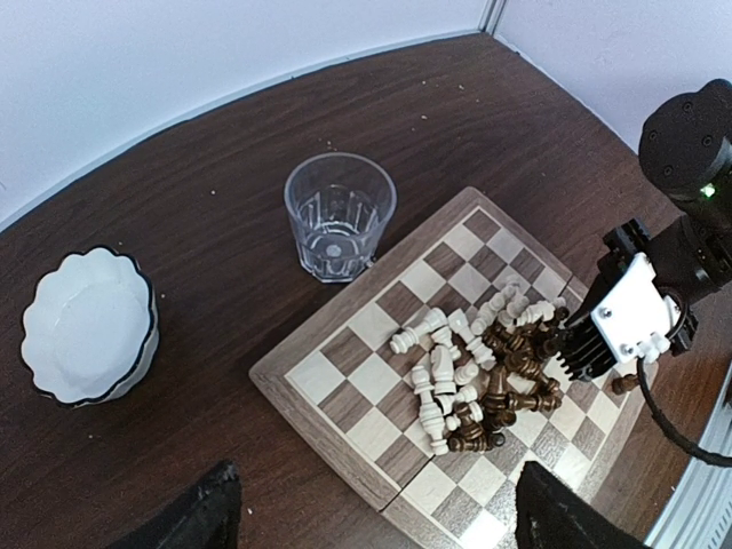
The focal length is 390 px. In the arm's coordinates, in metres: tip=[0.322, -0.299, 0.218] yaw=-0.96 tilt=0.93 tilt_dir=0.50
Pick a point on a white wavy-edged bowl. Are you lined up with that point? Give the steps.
White wavy-edged bowl: pixel (89, 320)
Where the gripper would land if it went straight down: (344, 480)
Error right in the picture ~ -0.239 m
Error up in the picture ~ 0.109 m
Picture right, in the arm's axes = (cos(yaw), sin(yaw)) = (cos(-0.96), sin(-0.96)) = (0.574, -0.819)
Picture up, in the arm's axes = (-sin(yaw), cos(yaw)) = (0.819, 0.574)
Move = error right * picture right + error up * picture up = -0.239 * (0.574, -0.819) + 0.109 * (0.819, 0.574) = (-0.048, 0.258) m
Target = tip + move = (0.322, -0.299) + (-0.048, 0.258) = (0.274, -0.041) m
Distance to move = sqrt((-0.048)**2 + 0.258**2) = 0.262 m
Lined up (within 0.02 m)? 0.262 >= 0.02, so no
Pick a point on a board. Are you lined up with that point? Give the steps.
Board: pixel (334, 378)
Where the gripper would land if it went straight down: (344, 480)
Error right in the picture ~ -0.010 m
Error up in the picture ~ 0.077 m
Picture right, in the arm's axes = (cos(yaw), sin(yaw)) = (cos(-0.96), sin(-0.96)) = (0.574, -0.819)
Picture up, in the arm's axes = (-sin(yaw), cos(yaw)) = (0.819, 0.574)
Move = error right * picture right + error up * picture up = -0.010 * (0.574, -0.819) + 0.077 * (0.819, 0.574) = (0.057, 0.052) m
Target = tip + move = (0.322, -0.299) + (0.057, 0.052) = (0.379, -0.247) m
Distance to move = sqrt(0.057**2 + 0.052**2) = 0.077 m
Lined up (within 0.02 m)? 0.077 >= 0.02, so no
